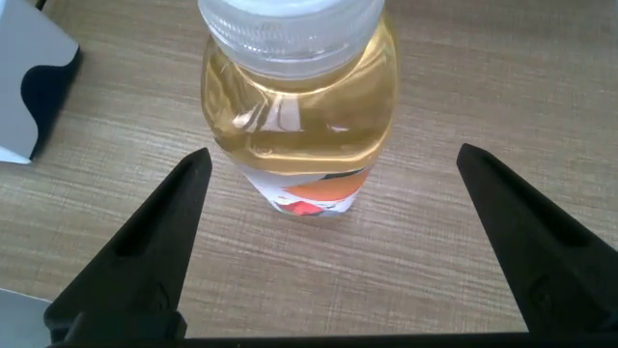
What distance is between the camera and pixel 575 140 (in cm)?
23.6

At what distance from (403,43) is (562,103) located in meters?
0.133

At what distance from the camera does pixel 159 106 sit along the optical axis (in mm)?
258

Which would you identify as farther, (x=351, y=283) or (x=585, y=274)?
(x=351, y=283)

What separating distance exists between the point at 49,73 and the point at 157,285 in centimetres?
26.4

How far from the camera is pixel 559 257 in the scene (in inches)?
2.78

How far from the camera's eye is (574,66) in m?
0.256

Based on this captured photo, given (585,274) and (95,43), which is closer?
(585,274)

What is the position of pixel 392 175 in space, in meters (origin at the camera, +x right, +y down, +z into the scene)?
(0.063, 0.002, 0.232)

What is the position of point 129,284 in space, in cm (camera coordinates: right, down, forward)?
(-3.7, 2.4, 6.6)

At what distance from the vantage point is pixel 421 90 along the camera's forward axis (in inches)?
9.95

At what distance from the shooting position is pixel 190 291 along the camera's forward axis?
212mm

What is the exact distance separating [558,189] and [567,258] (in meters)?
0.197

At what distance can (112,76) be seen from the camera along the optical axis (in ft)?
0.881

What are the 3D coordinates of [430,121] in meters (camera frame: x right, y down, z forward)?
(0.095, -0.040, 0.244)

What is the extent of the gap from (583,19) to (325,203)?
0.296 metres

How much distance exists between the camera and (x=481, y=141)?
0.238 m

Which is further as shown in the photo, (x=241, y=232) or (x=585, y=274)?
(x=241, y=232)

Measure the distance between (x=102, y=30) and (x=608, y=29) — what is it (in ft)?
1.450

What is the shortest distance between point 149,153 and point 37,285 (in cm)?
11.8

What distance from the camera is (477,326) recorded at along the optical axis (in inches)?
7.86
